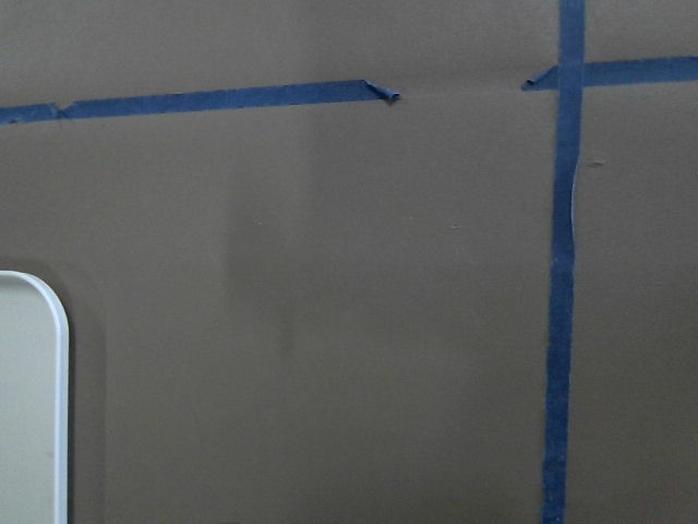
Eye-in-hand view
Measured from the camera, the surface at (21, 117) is 0.295 metres away.
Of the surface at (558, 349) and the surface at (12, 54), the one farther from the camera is the surface at (12, 54).
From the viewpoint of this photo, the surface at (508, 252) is 0.224 metres away.
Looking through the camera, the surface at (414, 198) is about 0.234 metres away.
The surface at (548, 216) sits 0.219 metres from the camera.
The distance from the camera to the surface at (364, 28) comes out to 0.239 metres.
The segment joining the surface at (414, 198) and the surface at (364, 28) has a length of 0.084 metres.
